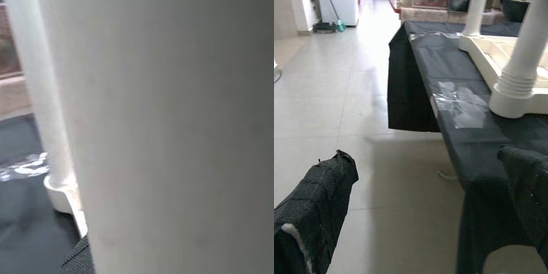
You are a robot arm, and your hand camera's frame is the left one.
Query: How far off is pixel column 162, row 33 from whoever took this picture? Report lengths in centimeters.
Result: around 4.1 cm
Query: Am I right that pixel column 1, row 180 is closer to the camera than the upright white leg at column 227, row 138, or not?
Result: no
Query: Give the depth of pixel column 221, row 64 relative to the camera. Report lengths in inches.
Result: around 1.6 in
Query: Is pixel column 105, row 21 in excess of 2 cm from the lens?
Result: yes
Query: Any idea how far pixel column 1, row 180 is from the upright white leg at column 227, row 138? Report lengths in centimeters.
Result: around 48.6 cm
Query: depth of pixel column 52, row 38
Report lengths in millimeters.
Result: around 52 mm
